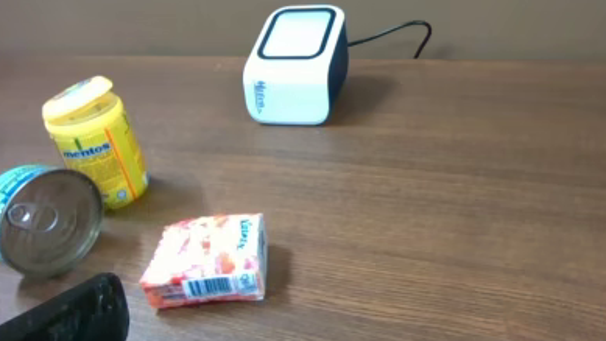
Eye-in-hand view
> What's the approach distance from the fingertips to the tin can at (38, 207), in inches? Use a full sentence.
Moving straight along its axis, the tool tip reaches the level of the tin can at (38, 207) after 8.1 in.
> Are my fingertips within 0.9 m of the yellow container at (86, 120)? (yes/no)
yes
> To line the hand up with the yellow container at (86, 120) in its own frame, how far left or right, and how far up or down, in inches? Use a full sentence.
The in-plane displacement from the gripper axis to the yellow container at (86, 120) amounts to 8.6 in left and 3.6 in down.
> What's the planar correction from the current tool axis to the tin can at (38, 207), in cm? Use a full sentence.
Aligning the claw with the tin can at (38, 207) in the gripper's own frame takes 22.5 cm left and 12.6 cm down.
